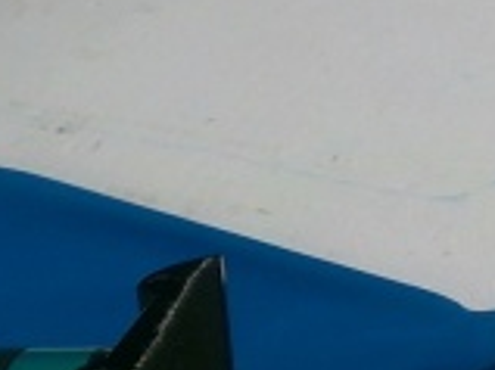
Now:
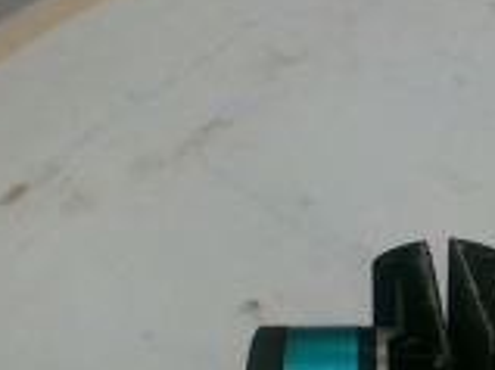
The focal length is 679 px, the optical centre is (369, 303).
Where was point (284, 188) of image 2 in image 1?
out of view
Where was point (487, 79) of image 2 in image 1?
out of view
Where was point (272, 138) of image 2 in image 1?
out of view
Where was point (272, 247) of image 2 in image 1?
out of view
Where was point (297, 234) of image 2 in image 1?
out of view
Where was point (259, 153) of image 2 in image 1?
out of view
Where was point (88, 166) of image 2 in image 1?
out of view
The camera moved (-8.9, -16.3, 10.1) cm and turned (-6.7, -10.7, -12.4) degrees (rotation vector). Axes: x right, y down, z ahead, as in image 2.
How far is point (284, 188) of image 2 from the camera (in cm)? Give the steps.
Same point in image 1: out of view, so can't triangulate
Depth by eye ≈ 31.0 cm
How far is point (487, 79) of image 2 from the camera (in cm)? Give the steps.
Same point in image 1: out of view, so can't triangulate
Depth by eye ≈ 33.1 cm
